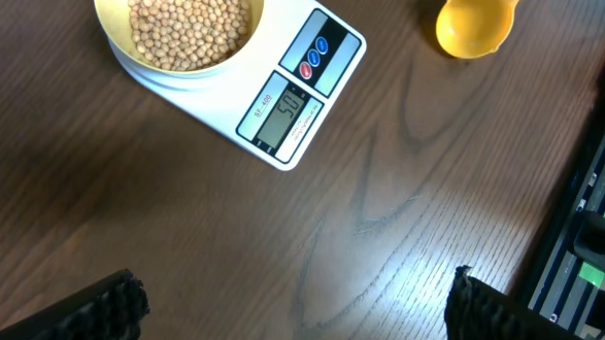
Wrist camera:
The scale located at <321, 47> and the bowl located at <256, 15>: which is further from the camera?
scale

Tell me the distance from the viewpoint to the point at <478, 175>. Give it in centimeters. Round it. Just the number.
34

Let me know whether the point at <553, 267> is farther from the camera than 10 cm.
Yes

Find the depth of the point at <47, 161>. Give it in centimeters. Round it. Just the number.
29

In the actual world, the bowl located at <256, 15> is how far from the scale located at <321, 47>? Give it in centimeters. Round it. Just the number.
7

